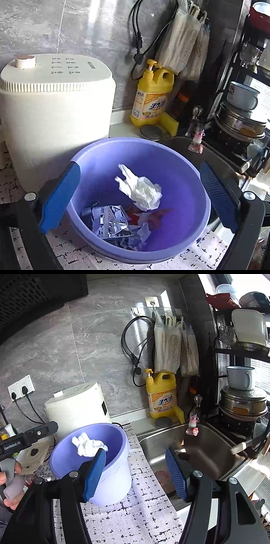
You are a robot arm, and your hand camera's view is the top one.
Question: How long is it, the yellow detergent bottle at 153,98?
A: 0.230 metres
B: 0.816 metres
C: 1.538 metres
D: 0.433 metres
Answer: A: 0.230 metres

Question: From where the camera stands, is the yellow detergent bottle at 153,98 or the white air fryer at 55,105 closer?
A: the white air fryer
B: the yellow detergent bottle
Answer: A: the white air fryer

